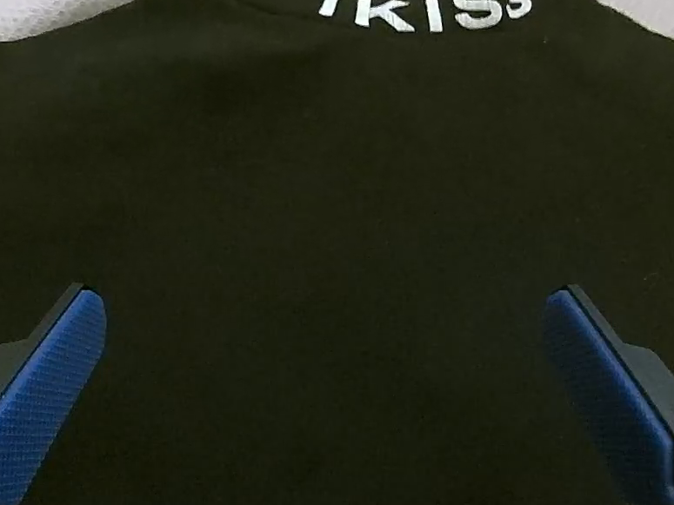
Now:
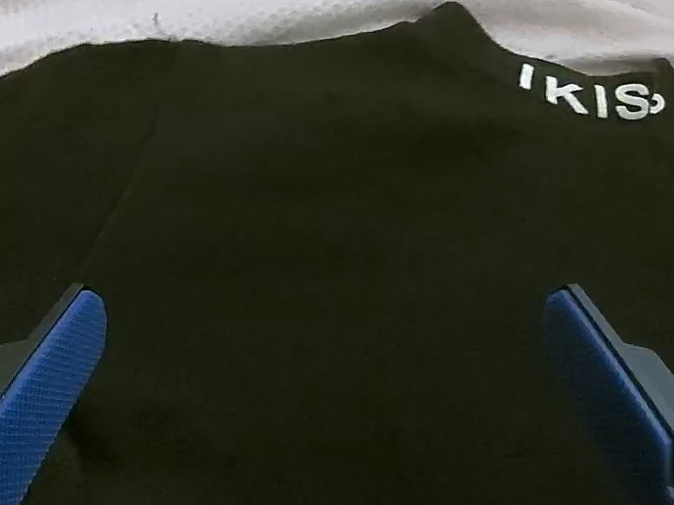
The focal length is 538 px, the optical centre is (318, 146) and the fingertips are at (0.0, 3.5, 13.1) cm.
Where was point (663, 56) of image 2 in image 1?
out of view
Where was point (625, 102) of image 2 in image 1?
[468, 8]
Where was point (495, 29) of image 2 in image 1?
out of view
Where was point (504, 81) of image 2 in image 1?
[307, 13]
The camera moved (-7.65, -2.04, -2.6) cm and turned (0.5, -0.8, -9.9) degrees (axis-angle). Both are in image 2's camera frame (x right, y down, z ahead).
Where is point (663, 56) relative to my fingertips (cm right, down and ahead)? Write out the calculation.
In image 1: out of view, so can't triangulate
Estimated depth ≈ 26.2 cm
Right of the camera ≈ 20.0 cm
Down from the camera ≈ -5.2 cm
From the fingertips = (right, down, depth) - fingertips = (20.0, -5.2, 26.2) - (0.0, 3.5, 13.1) = (20.0, -8.7, 13.1) cm
Is that point where the fingertips would close? no
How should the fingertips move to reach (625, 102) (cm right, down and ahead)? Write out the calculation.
In image 1: (468, 8)
Lens distortion: too large to triangulate
Estimated depth ≈ 23.1 cm
Right of the camera ≈ 15.0 cm
Down from the camera ≈ -2.2 cm
From the fingertips = (right, down, depth) - fingertips = (15.0, -2.2, 23.1) - (0.0, 3.5, 13.1) = (15.0, -5.7, 10.0) cm
Is that point where the fingertips would close? no
